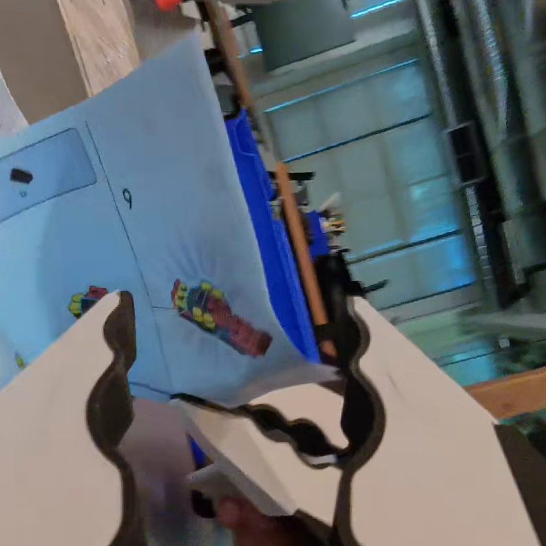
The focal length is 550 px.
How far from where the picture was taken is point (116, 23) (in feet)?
1.870

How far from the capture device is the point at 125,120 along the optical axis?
0.543 ft

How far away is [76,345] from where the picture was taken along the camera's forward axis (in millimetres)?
108

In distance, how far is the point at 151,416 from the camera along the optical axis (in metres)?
0.335
